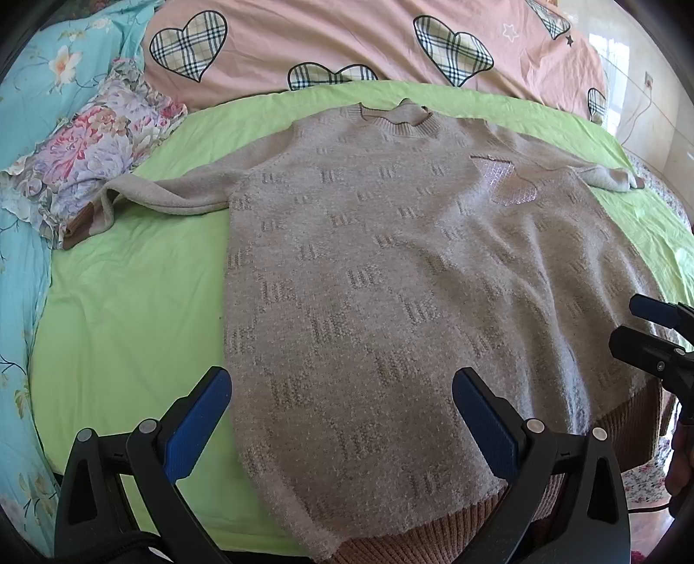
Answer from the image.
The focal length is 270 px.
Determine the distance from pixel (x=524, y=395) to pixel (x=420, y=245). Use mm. 144
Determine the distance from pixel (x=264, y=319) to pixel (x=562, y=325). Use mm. 237
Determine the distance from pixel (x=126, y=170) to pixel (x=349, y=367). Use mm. 571
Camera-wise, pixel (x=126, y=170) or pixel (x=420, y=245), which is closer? pixel (x=420, y=245)
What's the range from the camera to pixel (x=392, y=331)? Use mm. 169
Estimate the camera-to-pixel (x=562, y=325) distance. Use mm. 166
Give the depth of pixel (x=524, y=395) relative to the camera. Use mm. 136
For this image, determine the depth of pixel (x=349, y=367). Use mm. 155
